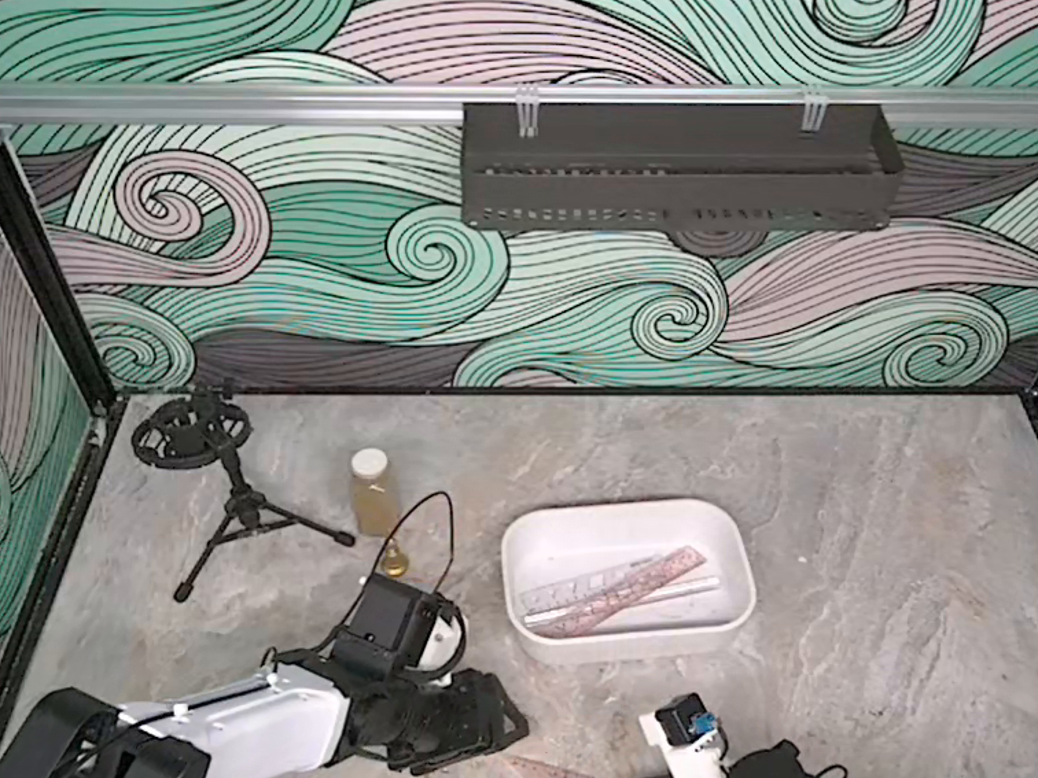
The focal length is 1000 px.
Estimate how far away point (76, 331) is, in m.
1.177
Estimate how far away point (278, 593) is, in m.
1.051
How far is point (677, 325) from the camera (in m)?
1.218
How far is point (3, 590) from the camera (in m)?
1.065
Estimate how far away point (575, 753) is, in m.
0.934
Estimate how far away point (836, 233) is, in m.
1.119
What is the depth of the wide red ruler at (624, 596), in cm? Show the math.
Endpoints: (540, 633), (708, 558)
Physical size ~ 20.2 cm
Apparent size = sqrt((708 - 540)**2 + (633 - 558)**2) = 184 px
Depth = focal length * physical size / apparent size = 1000 * 20.2 / 184 = 109.8 cm
